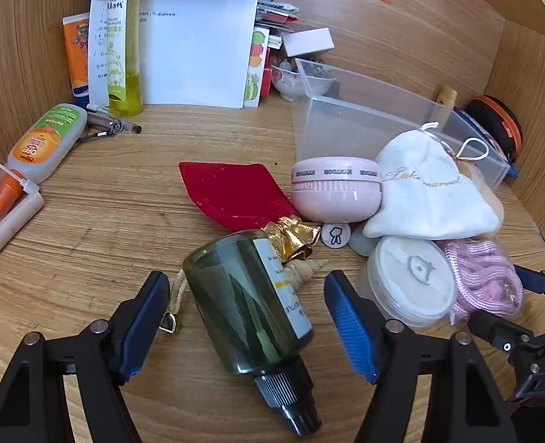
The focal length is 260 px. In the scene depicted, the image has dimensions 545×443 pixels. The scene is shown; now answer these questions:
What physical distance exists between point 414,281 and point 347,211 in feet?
0.193

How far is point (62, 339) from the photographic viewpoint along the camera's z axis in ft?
0.186

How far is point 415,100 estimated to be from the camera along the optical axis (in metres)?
0.308

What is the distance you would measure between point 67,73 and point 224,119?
0.726 feet

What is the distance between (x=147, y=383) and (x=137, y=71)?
305mm

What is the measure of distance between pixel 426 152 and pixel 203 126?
22.4 centimetres

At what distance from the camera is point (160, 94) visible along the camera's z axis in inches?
11.01

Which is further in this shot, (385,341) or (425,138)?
(425,138)

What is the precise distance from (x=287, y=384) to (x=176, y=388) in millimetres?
53

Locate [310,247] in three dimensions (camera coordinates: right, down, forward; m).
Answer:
(0.023, 0.015, 0.153)

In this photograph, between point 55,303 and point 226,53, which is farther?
point 226,53

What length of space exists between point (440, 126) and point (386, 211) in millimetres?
307

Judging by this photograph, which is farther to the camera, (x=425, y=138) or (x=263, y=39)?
(x=263, y=39)

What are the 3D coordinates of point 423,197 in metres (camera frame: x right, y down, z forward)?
(0.104, -0.015, 0.154)

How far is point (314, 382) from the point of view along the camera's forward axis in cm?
11.0

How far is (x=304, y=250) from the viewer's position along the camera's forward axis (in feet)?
0.490

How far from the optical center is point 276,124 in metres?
0.292

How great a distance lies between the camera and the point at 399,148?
0.168m

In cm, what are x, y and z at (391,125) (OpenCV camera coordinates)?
(10.1, -7.8, 18.8)

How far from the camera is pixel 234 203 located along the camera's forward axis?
146 mm

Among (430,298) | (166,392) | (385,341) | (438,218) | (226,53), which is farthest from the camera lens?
(226,53)

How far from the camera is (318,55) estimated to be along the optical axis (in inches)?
14.43

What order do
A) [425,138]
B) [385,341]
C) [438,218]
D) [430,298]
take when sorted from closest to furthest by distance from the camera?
[385,341]
[430,298]
[438,218]
[425,138]
